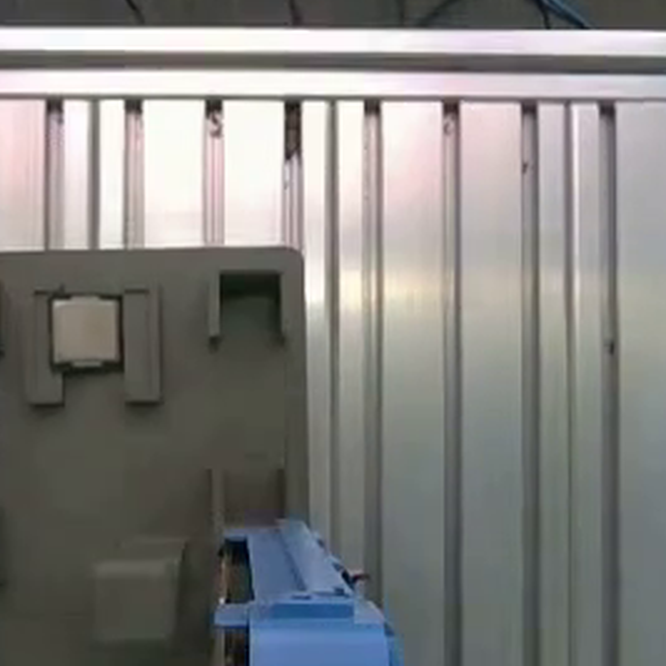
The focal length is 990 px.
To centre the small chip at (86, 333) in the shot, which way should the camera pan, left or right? Left.
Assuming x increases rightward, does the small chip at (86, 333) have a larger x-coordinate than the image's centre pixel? No.
